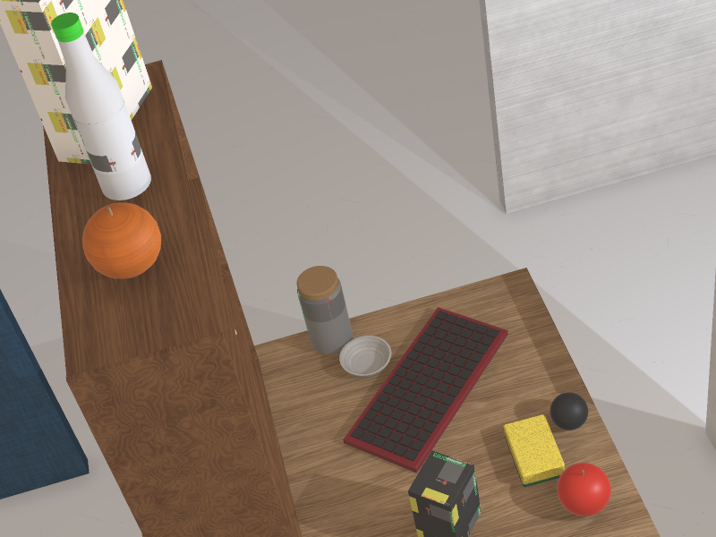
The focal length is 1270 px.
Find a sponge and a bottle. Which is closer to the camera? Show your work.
Sponge: at (533, 450), depth ≈ 185.2 cm
Bottle: at (100, 115), depth ≈ 139.4 cm
Depths: 139.4 < 185.2
Answer: bottle
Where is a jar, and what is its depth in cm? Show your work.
Location: (324, 310)
Edge pixels: (303, 315), (344, 305)
Size in pixels = sqrt((344 - 303)^2 + (315 - 305)^2) = 42 px
True size ≈ 6.7 cm
Depth = focal length * true size / size in pixels = 1270 * 6.7 / 42 = 202.6 cm
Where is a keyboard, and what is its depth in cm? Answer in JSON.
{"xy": [425, 389], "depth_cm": 197.9}
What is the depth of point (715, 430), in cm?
256.3
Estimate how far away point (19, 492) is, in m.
2.796
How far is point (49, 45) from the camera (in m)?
1.410
